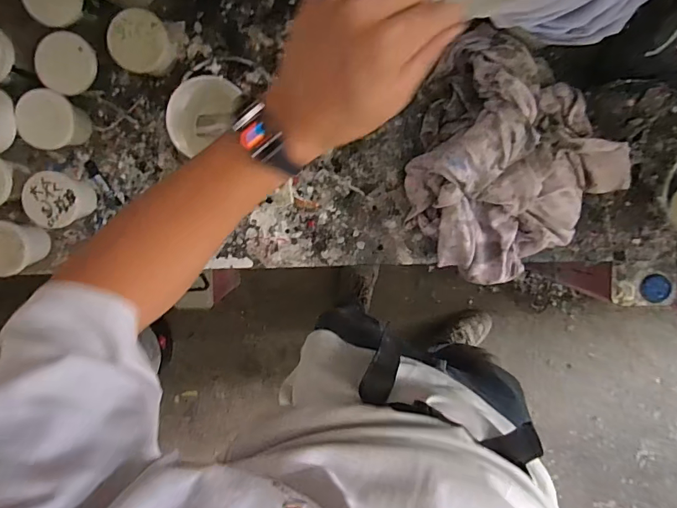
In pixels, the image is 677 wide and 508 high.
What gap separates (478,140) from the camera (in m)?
0.512

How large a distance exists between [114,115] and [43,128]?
97mm

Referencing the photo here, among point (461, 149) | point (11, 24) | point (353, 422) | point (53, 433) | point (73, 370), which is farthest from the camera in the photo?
point (11, 24)

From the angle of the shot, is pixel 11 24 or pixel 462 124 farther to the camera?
pixel 11 24

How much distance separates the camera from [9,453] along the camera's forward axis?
0.211 metres

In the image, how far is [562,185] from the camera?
22.61 inches

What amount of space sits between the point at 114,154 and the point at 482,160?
0.494 meters

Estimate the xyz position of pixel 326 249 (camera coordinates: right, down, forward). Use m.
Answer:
(-0.020, -0.006, 0.637)

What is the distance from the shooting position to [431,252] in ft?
2.098

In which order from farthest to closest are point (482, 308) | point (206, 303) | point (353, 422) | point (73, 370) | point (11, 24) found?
point (482, 308)
point (206, 303)
point (11, 24)
point (353, 422)
point (73, 370)

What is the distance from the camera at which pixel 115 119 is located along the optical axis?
0.599 meters

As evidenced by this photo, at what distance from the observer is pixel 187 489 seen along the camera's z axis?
225 millimetres

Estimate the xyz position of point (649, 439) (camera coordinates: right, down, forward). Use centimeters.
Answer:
(94.9, 57.1, 141.7)

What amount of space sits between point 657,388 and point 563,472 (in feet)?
1.256

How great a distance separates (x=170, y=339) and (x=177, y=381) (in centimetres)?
14.6

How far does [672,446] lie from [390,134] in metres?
1.464

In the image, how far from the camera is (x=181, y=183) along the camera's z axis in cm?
30.9

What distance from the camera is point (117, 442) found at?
237mm

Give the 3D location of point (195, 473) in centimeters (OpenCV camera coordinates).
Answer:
(-8.0, 12.1, 23.6)

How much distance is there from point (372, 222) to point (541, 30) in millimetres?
300

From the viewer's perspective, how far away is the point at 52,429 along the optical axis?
229 mm

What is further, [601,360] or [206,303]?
[601,360]

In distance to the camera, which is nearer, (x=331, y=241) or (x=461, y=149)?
(x=461, y=149)
